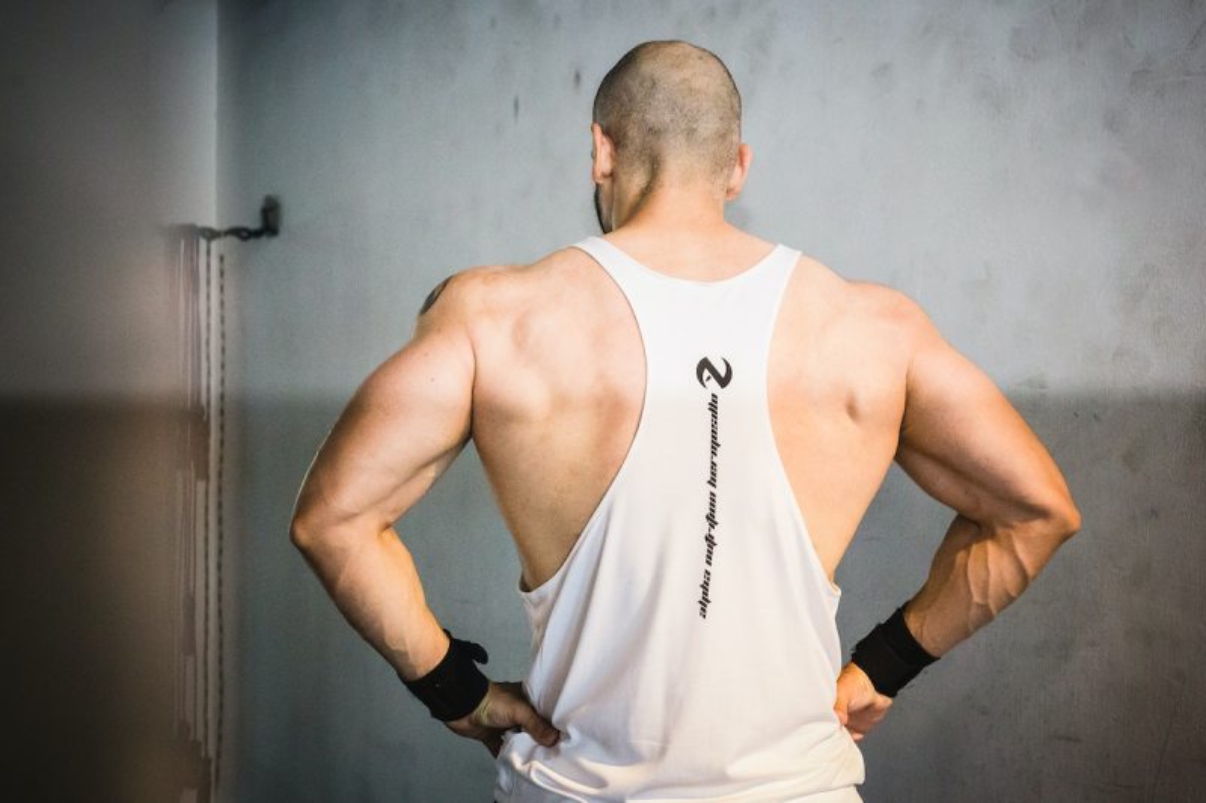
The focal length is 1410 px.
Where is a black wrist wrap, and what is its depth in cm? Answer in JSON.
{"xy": [453, 681], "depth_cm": 153.8}
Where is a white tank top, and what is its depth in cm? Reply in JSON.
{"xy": [689, 585], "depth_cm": 138.8}
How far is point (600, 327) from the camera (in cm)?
140.1
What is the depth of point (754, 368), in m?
1.388
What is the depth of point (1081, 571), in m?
1.794
